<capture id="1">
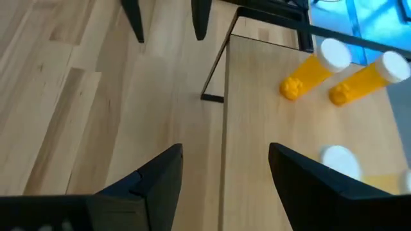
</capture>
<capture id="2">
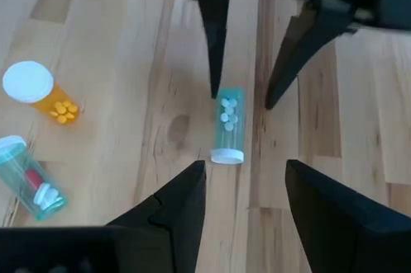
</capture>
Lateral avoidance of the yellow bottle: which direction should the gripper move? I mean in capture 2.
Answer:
right
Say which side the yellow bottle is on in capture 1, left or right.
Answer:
right
